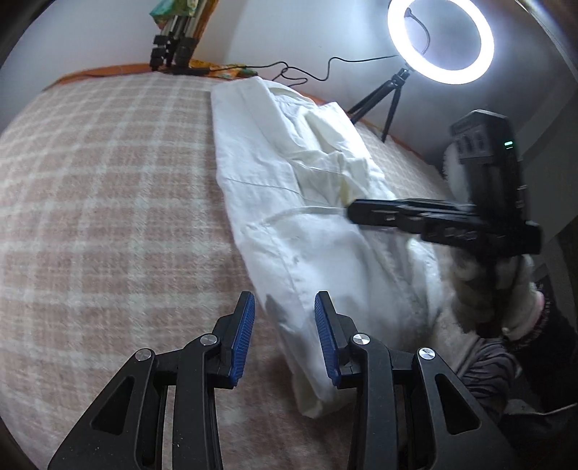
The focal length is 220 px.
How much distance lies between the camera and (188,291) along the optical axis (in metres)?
0.132

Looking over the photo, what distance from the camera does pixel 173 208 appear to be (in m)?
0.156

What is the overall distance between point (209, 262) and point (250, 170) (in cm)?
9.1

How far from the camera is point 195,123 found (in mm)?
216

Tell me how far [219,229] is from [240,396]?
0.119 metres

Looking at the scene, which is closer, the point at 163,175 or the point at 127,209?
the point at 127,209

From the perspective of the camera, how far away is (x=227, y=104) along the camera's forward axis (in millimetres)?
243

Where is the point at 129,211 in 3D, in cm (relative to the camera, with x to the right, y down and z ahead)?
(-11.9, -2.1, 13.8)

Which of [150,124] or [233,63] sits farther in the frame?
[233,63]

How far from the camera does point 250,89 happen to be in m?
0.240

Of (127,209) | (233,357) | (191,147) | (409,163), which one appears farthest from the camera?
(409,163)

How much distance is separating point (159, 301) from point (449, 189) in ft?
2.909

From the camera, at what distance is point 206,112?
23.5 cm

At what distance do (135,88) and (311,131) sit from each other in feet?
0.913

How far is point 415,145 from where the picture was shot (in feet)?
2.146

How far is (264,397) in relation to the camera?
114mm

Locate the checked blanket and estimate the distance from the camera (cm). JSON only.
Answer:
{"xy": [108, 199], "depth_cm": 13.4}

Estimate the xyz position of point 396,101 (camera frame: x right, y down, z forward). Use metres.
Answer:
(0.255, -0.316, 0.392)

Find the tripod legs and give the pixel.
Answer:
(185,50)
